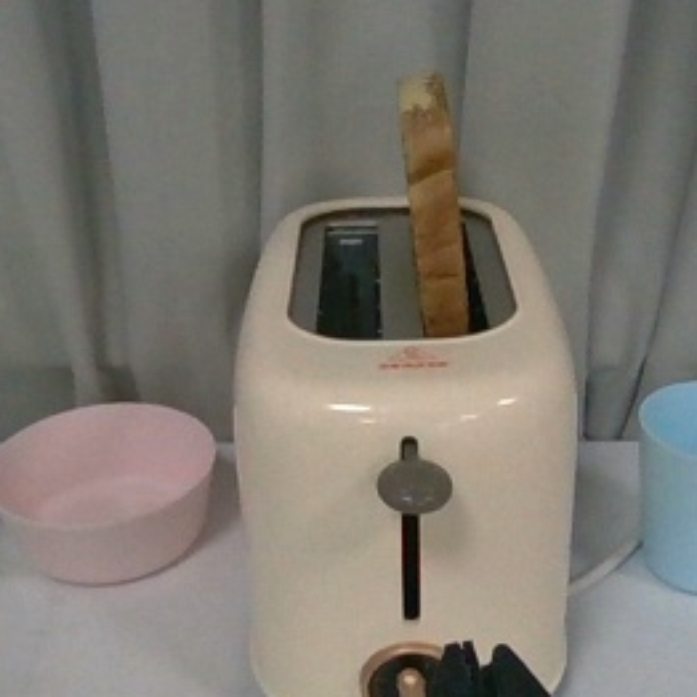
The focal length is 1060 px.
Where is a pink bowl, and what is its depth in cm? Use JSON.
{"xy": [97, 488], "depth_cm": 59.5}
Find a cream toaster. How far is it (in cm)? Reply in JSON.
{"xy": [405, 461], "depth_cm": 35.6}
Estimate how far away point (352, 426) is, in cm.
35.9
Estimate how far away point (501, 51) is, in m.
0.48
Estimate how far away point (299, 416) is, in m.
0.36
